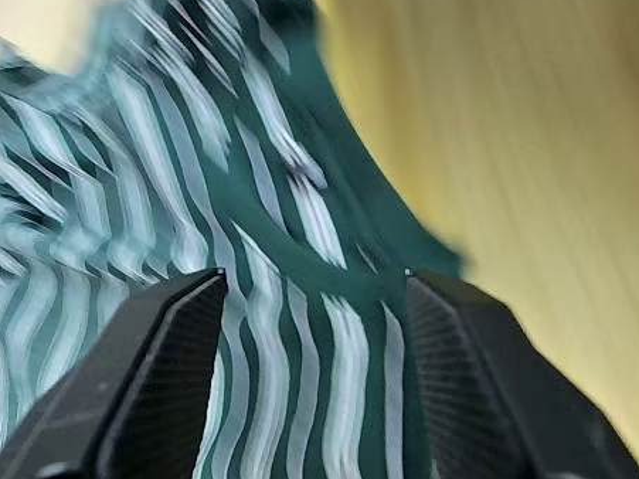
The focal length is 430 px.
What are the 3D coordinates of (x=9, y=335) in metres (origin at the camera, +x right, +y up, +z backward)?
(-0.189, -0.058, -0.254)

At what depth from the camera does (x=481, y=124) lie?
15.9cm

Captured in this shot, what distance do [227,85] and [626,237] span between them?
17.3 centimetres

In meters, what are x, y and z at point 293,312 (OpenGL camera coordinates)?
(-0.010, -0.029, -0.169)

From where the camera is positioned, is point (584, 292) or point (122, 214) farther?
point (122, 214)

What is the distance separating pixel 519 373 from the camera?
0.201 ft

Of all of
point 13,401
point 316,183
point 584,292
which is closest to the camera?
point 584,292

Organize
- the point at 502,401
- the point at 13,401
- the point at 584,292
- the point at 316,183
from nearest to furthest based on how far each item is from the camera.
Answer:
the point at 502,401 → the point at 584,292 → the point at 316,183 → the point at 13,401

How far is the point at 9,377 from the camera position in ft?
0.805

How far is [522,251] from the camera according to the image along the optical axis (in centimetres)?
14.4

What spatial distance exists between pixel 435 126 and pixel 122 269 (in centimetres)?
16.6

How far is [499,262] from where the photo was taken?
0.146 m

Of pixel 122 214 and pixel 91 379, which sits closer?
pixel 91 379

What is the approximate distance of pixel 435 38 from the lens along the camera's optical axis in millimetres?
173

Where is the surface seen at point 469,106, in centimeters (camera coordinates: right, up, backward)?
(5.6, 4.9, -16.2)

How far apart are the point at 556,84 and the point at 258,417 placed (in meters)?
0.162

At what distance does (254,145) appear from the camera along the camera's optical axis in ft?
0.640

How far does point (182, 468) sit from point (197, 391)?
0.042 ft

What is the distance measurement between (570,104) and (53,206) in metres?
0.268

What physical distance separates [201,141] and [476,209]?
0.130 m

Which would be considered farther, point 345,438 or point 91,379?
point 345,438

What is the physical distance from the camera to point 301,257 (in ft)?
0.562

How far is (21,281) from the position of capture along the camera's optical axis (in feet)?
0.846
